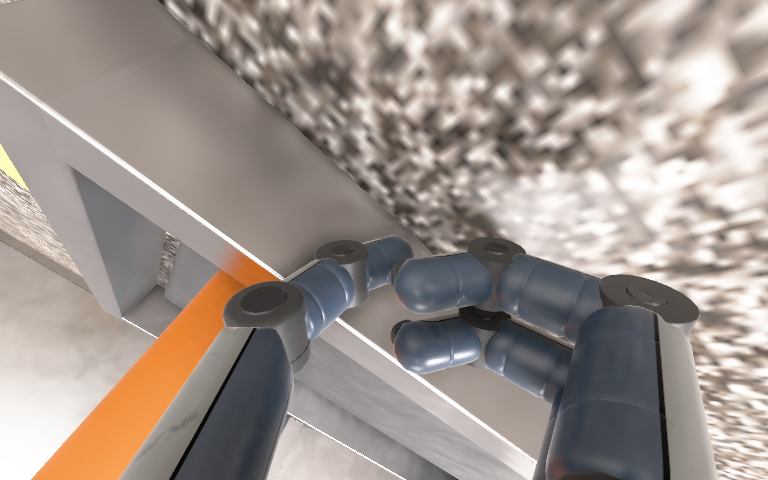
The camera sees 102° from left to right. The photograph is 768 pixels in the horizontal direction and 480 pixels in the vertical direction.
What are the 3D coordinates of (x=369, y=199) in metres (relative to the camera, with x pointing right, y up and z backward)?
(-0.007, 0.019, -0.146)

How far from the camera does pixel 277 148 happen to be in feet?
0.411

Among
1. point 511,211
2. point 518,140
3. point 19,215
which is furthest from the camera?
point 19,215

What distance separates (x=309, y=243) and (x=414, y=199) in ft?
0.167

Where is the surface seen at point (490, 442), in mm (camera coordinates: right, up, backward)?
(54, -103, -159)

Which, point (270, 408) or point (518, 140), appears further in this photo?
point (518, 140)

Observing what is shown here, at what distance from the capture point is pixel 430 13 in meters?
0.087

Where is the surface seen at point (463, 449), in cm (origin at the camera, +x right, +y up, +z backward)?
(10.4, -27.5, -40.8)

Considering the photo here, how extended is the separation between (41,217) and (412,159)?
0.582 m

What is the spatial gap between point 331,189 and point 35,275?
0.850 meters

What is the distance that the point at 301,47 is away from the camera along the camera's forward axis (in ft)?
0.356

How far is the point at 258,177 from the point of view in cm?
11.6

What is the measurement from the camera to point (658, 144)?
8.9 cm

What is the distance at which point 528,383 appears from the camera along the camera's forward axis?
86 millimetres

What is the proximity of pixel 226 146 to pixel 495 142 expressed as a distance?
0.095 metres

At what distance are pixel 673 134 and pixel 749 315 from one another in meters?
0.088

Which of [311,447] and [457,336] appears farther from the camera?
[311,447]

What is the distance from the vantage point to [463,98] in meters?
0.100

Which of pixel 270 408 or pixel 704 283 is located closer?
pixel 270 408

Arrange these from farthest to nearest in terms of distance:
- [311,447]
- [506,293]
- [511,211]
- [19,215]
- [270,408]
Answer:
[311,447], [19,215], [511,211], [506,293], [270,408]

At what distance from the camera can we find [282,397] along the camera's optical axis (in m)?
0.065

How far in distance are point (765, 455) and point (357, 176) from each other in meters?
0.282

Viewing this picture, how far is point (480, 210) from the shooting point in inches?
5.13
